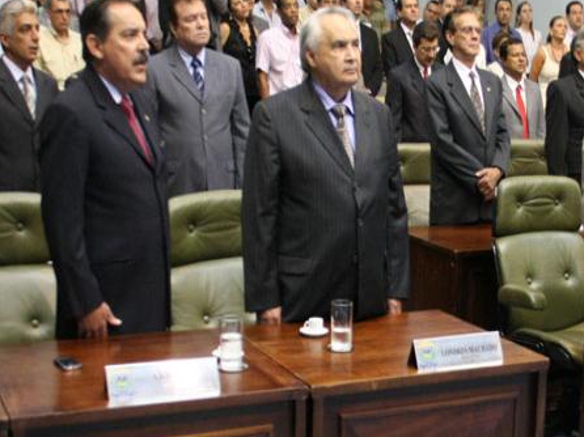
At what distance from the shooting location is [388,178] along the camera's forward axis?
3.17m

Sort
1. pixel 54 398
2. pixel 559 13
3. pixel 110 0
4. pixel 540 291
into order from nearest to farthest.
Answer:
pixel 54 398 < pixel 110 0 < pixel 540 291 < pixel 559 13

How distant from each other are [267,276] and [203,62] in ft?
5.40

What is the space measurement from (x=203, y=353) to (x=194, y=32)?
6.62 feet

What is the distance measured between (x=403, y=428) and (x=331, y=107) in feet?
3.20

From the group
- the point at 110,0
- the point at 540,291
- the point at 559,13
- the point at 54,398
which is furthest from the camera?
the point at 559,13

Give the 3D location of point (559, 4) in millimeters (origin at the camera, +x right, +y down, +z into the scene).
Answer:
(2667, -2139, 11090)

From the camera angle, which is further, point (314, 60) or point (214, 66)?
point (214, 66)

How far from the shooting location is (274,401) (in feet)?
7.82

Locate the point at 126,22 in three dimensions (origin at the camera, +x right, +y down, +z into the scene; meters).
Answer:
(-0.41, -0.49, 2.93)

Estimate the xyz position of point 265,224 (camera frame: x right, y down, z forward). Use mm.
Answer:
(-69, 17, 3044)

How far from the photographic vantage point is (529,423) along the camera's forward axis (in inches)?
104

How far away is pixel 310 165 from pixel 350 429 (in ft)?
2.72

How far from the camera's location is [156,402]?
2286 millimetres

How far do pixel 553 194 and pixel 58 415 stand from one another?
239cm

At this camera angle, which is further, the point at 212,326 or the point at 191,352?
the point at 212,326

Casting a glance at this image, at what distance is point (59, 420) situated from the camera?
222 cm

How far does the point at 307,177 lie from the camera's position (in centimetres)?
301

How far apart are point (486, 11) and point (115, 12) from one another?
9.66 meters

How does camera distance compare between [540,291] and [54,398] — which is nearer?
[54,398]

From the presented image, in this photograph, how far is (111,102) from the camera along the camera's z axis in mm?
2983

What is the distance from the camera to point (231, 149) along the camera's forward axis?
4.53 meters

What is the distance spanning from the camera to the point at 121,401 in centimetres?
227
